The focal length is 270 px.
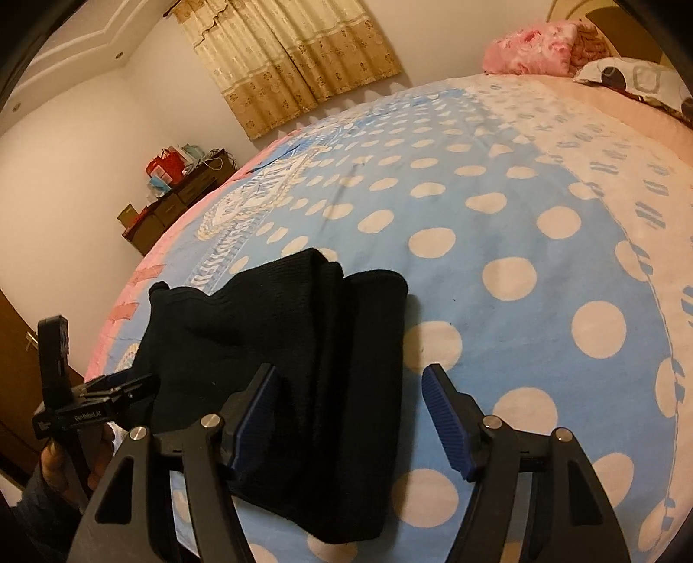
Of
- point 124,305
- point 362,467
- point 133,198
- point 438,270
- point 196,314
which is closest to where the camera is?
point 362,467

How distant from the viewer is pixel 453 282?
0.141m

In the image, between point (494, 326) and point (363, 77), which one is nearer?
point (494, 326)

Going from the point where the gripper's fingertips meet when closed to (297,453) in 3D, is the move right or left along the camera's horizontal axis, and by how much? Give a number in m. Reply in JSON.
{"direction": "left", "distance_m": 0.023}

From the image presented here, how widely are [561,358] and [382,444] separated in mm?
88

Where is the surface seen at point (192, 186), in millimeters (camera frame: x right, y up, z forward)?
(-1357, 967, 1867)

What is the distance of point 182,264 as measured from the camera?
448 millimetres

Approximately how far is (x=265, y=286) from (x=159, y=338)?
0.143 meters

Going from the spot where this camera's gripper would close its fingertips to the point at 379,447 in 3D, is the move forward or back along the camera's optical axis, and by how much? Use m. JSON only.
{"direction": "back", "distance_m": 0.030}

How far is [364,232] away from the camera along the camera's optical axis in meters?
0.209

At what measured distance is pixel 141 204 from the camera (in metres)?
1.837

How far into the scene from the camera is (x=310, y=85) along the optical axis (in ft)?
5.381

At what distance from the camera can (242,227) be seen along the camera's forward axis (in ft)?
1.311

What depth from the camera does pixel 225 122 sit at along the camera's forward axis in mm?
1974

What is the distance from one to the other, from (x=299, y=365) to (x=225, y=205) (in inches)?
24.03

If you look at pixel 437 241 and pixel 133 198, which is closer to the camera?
pixel 437 241

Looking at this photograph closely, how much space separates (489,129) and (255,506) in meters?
0.454

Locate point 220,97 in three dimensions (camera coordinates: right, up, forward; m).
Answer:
(-1.223, 1.903, 1.763)

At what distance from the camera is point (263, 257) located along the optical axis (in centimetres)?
27.0

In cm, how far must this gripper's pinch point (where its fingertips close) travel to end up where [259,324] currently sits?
5.7

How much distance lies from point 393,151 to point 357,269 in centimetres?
23.5

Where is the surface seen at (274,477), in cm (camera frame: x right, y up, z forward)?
(-3.3, -7.9, 9.5)

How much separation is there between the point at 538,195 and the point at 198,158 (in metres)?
2.989

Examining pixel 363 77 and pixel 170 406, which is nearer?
pixel 170 406

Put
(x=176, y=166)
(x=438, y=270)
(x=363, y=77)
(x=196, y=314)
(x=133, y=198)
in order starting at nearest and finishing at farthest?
(x=438, y=270) → (x=196, y=314) → (x=363, y=77) → (x=133, y=198) → (x=176, y=166)

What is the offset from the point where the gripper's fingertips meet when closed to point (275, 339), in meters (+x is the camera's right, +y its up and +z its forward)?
(-0.040, 0.014, 0.007)

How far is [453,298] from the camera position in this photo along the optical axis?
0.135 meters
